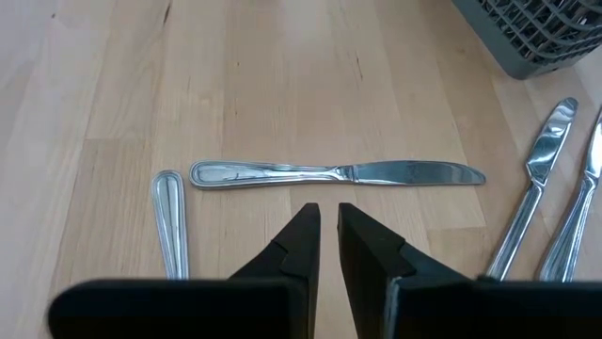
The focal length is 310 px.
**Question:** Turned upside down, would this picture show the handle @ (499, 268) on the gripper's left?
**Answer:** Yes.

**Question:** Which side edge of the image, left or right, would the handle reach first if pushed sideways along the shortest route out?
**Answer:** Right.

